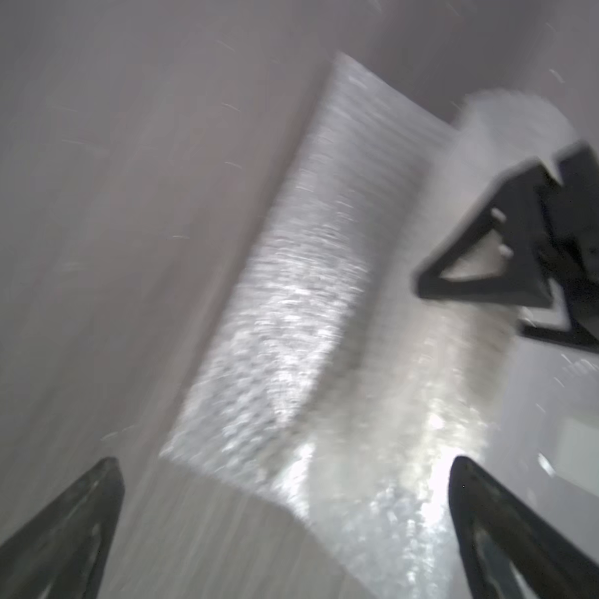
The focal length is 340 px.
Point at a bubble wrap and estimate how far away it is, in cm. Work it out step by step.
Position in the image: (344, 392)
Endpoints: (306, 525), (422, 110)
Apparent size = √((422 - 306)² + (525 - 110)²) = 431 px
True size ≈ 31.2 cm
Depth = focal length · true size / apparent size = 340 · 31.2 / 431 = 24.6 cm
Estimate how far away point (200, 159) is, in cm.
25.6
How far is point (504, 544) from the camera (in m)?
0.072
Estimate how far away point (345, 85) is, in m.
0.275
